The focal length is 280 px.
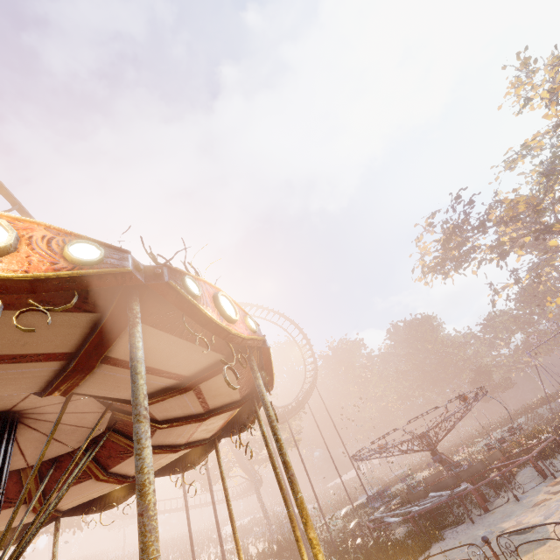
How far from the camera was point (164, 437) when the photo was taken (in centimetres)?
508

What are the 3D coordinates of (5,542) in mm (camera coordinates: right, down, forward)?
(-5518, 5290, 5633)

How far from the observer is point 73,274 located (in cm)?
192

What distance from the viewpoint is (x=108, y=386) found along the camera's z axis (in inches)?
128

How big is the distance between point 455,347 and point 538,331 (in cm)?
1615

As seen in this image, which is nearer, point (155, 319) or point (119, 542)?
point (155, 319)

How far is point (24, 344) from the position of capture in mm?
2328

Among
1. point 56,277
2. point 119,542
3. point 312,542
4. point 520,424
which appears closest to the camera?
point 56,277

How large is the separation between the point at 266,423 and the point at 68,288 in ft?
73.1

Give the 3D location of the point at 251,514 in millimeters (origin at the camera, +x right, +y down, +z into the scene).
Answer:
(-5507, 45323, 54219)

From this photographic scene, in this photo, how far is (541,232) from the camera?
101ft

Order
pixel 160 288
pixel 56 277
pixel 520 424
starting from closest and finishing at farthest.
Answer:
pixel 56 277, pixel 160 288, pixel 520 424

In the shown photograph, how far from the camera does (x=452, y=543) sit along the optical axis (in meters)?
10.4

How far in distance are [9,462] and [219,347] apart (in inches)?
131

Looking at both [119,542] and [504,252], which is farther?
[119,542]

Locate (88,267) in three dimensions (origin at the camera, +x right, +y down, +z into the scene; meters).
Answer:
(-1.38, -0.09, 2.03)

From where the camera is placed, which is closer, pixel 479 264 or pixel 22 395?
pixel 22 395

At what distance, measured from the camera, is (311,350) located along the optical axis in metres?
34.5

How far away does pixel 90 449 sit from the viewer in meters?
4.88

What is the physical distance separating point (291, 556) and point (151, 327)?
82.9 feet

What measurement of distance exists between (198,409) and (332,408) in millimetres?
71687

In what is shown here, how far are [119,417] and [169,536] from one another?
73.0 meters

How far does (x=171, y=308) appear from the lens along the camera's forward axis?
9.36 feet
